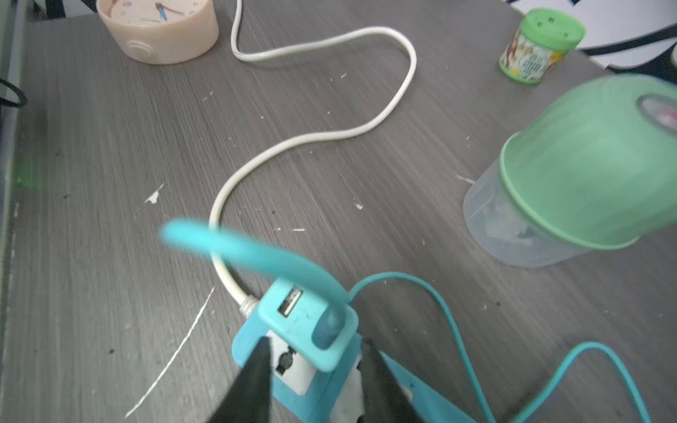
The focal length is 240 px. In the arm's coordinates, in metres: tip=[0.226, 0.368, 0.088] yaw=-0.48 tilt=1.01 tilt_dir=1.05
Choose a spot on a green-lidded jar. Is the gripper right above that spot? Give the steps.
Green-lidded jar: at (551, 32)
Spot straight below the gripper: (327, 348)
Offset right in the image ≈ 0.257 m
Offset up in the image ≈ 0.303 m
Image right, in the arm's axes = (cos(yaw), sin(yaw)) = (cos(-0.48), sin(-0.48)) = (0.887, -0.462)
Image up, in the arm's axes = (-sin(yaw), cos(yaw)) = (0.462, 0.887)
Move = offset right × image right + offset up × image up = 0.257 × (0.887, -0.462) + 0.303 × (0.462, 0.887) = (0.368, 0.150) m
New position = tip + move = (0.226, 0.368) + (0.368, 0.150) = (0.594, 0.518) m
Length of the move = √(0.368² + 0.150²) = 0.397 m
Lined up (within 0.02 m)? 0.397 ≥ 0.02, so no
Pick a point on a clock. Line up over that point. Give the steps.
Clock: at (160, 31)
Spot straight below the gripper: (327, 348)
Offset right in the image ≈ -0.181 m
Offset up in the image ≈ 0.285 m
Image right, in the arm's axes = (cos(yaw), sin(yaw)) = (cos(-0.48), sin(-0.48)) = (0.887, -0.462)
Image up, in the arm's axes = (-sin(yaw), cos(yaw)) = (0.462, 0.887)
Move = offset right × image right + offset up × image up = -0.181 × (0.887, -0.462) + 0.285 × (0.462, 0.887) = (-0.029, 0.336) m
New position = tip + move = (0.226, 0.368) + (-0.029, 0.336) = (0.197, 0.704) m
Length of the move = √((-0.029)² + 0.336²) = 0.337 m
Lined up before moving (within 0.02 m)? 0.337 ≥ 0.02, so no
